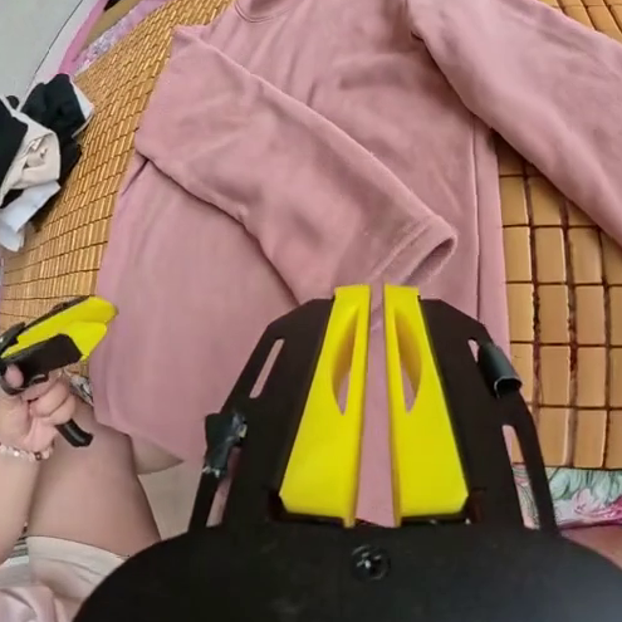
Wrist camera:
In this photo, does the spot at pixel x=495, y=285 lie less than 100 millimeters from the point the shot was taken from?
nope
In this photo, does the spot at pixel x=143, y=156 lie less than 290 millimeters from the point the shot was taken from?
nope
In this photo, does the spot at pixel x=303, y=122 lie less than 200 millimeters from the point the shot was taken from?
nope
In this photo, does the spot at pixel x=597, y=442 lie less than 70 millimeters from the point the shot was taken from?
nope
